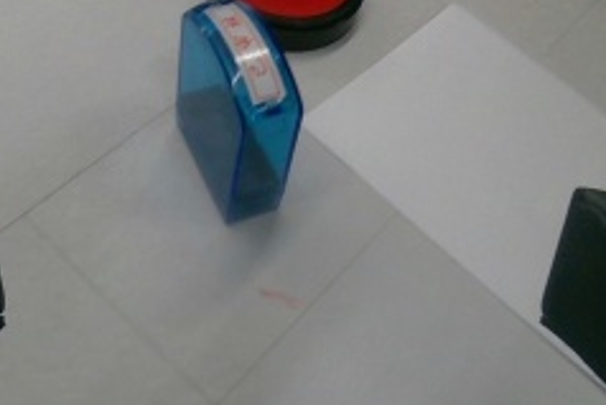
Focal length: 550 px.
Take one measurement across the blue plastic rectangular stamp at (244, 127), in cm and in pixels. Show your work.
Physical size ≈ 6.8 cm
Opposite edges: (204, 7), (272, 210)
Size in the image = √((272 − 204)² + (210 − 7)²) = 214 px
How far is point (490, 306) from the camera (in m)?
0.19
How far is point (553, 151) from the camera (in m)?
0.22
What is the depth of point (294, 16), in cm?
22.6
